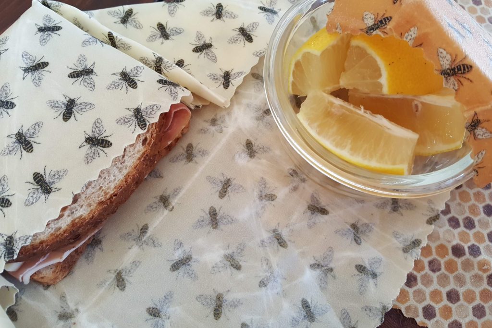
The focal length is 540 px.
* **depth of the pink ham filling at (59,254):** 0.274 meters
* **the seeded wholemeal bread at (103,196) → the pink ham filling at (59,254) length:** 0.037 meters
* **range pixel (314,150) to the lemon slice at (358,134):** 0.023 meters
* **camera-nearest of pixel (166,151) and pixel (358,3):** pixel (358,3)
